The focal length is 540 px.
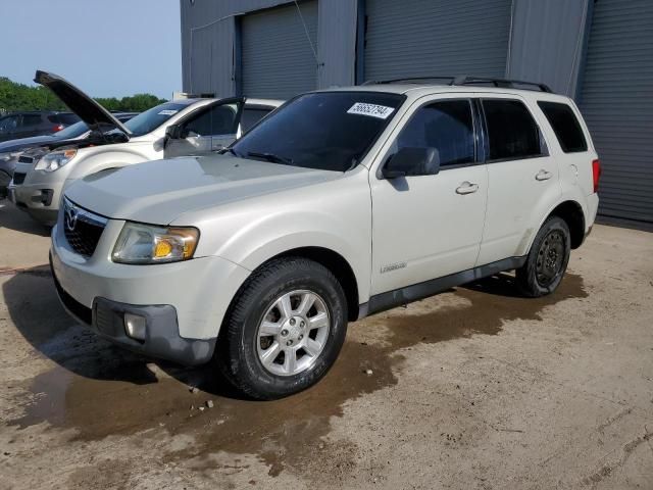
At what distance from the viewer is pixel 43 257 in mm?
5871

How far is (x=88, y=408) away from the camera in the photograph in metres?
3.04

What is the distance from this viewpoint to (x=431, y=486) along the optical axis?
8.15 feet

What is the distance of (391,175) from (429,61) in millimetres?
9124

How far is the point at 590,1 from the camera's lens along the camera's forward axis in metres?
8.96

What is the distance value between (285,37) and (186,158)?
42.3 feet

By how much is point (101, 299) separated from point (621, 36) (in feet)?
30.4

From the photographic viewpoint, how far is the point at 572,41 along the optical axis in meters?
9.15

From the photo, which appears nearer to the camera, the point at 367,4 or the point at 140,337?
the point at 140,337

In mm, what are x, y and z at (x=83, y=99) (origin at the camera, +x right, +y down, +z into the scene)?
(-2690, -1607, 6000)

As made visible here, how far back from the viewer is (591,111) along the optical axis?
30.8 feet

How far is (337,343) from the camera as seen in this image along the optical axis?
3316 mm

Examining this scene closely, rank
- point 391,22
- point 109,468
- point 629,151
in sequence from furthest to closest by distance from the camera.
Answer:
1. point 391,22
2. point 629,151
3. point 109,468

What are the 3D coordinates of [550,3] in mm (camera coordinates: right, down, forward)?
(3842, -4140, 9312)

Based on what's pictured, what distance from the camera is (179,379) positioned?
3.40 metres

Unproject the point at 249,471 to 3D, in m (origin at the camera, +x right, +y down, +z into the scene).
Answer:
(-0.36, 1.06, 2.55)

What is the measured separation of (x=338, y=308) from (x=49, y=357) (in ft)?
6.57

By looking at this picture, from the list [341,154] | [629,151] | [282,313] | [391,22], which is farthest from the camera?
[391,22]

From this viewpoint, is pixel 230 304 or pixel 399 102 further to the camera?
pixel 399 102

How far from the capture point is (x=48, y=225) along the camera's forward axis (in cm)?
692

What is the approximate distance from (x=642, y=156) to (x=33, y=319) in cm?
908

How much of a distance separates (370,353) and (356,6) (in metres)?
10.9

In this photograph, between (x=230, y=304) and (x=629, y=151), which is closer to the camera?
(x=230, y=304)
